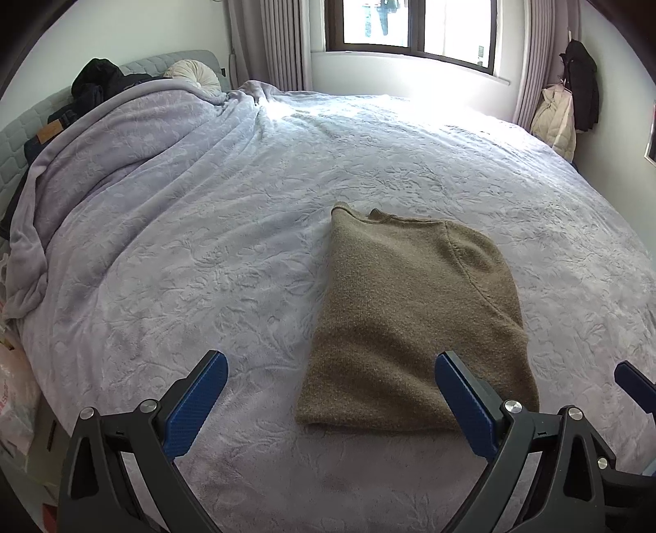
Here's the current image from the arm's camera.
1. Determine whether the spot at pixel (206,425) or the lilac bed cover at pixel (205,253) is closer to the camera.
the spot at pixel (206,425)
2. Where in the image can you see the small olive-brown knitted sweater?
(413,320)
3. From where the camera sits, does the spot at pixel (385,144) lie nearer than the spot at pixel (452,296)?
no
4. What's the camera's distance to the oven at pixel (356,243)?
No oven in view, so I can't say.
